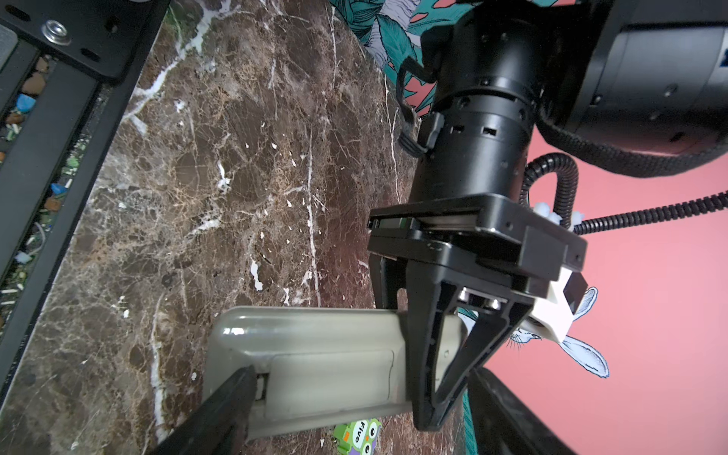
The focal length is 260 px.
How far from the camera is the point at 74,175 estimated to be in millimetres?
185

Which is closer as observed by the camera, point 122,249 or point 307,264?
point 122,249

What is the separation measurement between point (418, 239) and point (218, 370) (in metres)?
0.093

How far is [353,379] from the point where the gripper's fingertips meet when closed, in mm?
19

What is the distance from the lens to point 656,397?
1.553 ft

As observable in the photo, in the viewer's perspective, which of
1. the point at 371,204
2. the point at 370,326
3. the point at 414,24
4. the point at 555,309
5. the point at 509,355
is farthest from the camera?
the point at 509,355

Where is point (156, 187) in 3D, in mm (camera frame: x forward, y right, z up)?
(220, -176, 39)

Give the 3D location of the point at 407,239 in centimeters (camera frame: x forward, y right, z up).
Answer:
(12.3, 2.2, -0.2)

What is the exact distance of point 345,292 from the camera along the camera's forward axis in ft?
1.227

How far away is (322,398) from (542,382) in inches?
26.71

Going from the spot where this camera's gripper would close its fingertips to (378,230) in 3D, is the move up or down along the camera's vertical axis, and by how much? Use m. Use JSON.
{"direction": "up", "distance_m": 0.053}

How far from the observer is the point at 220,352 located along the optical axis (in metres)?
0.094

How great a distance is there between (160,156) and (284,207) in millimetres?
128

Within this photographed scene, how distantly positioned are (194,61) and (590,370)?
32.55 inches

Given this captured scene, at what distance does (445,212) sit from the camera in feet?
0.369

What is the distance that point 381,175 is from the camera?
49.7 cm

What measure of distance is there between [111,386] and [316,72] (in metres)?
0.421

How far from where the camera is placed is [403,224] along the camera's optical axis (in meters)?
0.132

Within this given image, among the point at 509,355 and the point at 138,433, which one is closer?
the point at 138,433

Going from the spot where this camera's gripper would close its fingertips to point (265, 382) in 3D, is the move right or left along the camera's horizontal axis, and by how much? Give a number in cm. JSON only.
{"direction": "left", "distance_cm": 3.6}

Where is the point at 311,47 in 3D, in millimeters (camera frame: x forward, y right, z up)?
(404, -79, 279)

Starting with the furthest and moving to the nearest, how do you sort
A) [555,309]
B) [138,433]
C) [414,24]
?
[414,24], [138,433], [555,309]

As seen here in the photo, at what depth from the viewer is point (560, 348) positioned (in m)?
0.569

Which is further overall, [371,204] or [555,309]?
[371,204]

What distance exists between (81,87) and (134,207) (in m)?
0.091

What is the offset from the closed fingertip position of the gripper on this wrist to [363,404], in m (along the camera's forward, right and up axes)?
(0.020, 0.002, -0.020)

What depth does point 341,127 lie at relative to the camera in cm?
42.7
